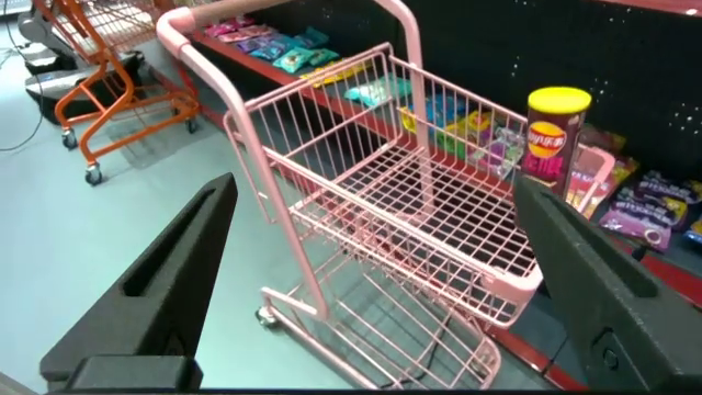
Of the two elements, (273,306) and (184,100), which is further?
(184,100)

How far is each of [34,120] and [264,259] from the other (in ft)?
6.01

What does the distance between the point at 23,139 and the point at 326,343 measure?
203.8 cm

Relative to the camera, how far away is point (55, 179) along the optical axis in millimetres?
1636

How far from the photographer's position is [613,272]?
0.09 meters

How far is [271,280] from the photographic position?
1.18 m

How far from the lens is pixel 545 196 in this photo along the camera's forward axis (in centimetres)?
11.8

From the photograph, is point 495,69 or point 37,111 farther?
point 37,111

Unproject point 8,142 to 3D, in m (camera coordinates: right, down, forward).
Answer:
(-1.846, -0.314, 1.884)

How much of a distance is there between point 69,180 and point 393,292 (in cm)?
157.1

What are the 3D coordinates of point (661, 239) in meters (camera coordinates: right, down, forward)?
(0.557, 0.070, 0.637)

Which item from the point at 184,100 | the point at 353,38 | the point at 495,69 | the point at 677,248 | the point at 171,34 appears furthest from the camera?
the point at 184,100

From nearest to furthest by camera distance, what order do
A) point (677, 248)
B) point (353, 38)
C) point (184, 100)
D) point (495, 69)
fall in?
point (677, 248) < point (495, 69) < point (353, 38) < point (184, 100)

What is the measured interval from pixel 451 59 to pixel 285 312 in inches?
35.13

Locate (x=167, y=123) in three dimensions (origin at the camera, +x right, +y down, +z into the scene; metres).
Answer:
(-0.918, -0.384, 1.755)

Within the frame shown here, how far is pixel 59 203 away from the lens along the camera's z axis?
4.975 ft

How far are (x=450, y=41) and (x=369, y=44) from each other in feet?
1.04

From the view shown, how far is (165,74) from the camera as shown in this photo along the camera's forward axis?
2.03 metres

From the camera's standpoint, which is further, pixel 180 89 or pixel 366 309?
pixel 180 89

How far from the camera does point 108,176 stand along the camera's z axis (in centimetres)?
161.8

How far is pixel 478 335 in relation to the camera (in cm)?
91.7

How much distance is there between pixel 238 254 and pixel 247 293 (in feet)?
0.55

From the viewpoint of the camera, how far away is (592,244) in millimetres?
97
